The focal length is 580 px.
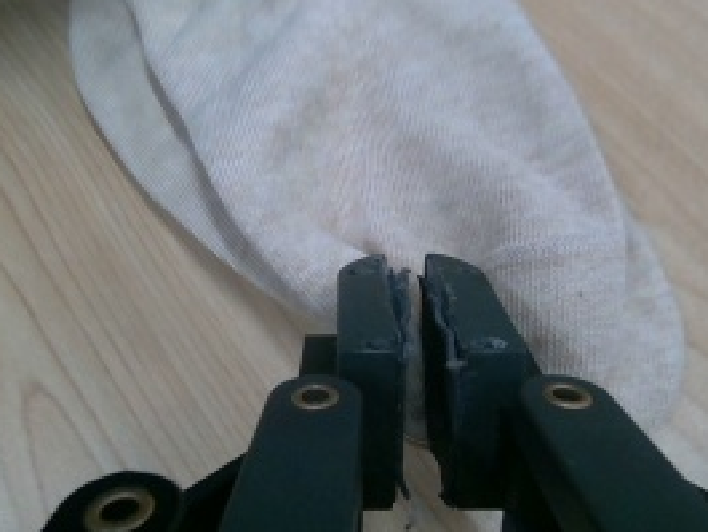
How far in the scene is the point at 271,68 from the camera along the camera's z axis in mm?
130

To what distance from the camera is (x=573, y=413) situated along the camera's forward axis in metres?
0.066

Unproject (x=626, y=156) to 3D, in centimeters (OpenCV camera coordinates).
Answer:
(6.4, -2.6, 13.6)

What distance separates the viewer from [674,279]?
4.74 inches

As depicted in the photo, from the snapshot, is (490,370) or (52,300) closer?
(490,370)

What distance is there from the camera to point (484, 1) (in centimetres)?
14.1

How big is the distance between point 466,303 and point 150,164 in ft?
0.321

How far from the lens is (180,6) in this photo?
0.162m

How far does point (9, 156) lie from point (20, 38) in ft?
0.153

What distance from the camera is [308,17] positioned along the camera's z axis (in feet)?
0.457

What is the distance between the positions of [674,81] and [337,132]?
87 mm

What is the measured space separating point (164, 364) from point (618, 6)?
0.149m

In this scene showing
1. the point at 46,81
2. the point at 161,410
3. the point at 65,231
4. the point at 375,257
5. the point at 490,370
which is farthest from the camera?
the point at 46,81

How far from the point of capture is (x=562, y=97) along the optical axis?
0.117 metres

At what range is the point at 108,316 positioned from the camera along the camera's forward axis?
0.131 m

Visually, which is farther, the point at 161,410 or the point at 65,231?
the point at 65,231

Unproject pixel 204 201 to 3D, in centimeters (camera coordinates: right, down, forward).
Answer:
(-3.5, -1.5, 13.7)

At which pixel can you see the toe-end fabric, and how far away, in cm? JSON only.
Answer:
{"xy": [573, 292], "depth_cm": 9.2}
